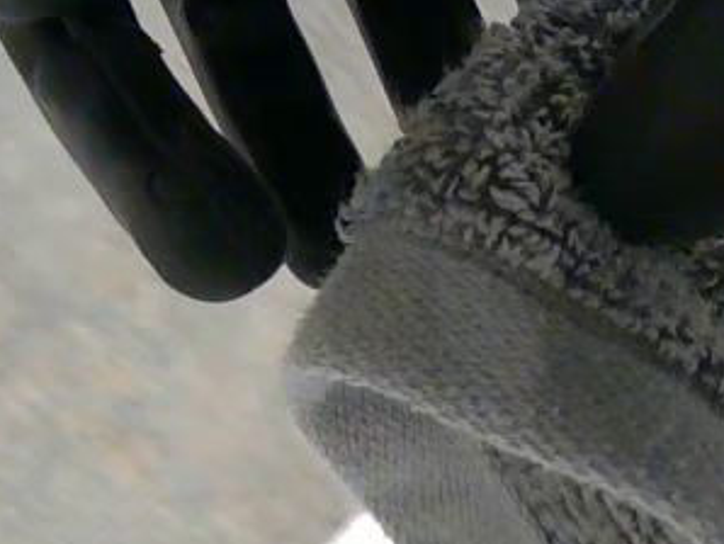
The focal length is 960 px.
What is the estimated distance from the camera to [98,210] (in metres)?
0.662

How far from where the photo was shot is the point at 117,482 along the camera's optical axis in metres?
0.666

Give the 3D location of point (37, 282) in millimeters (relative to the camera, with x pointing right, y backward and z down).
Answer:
(-209, -652, 8)

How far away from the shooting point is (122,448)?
0.667 metres

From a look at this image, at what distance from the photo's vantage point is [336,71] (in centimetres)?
70.4

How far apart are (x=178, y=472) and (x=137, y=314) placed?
0.113 meters

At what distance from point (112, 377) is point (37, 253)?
0.310 feet

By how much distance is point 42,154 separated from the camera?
652 millimetres

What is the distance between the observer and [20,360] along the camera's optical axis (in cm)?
65.0

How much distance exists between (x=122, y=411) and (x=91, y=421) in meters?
0.021

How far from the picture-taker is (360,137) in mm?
708

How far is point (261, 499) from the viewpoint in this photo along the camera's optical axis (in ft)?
2.267

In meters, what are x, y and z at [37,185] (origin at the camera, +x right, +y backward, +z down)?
(-0.208, -0.652, -0.056)

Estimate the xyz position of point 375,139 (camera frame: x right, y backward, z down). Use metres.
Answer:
(0.011, -0.711, -0.097)

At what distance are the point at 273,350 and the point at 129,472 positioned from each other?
0.413 feet

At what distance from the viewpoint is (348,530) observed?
69.4 centimetres
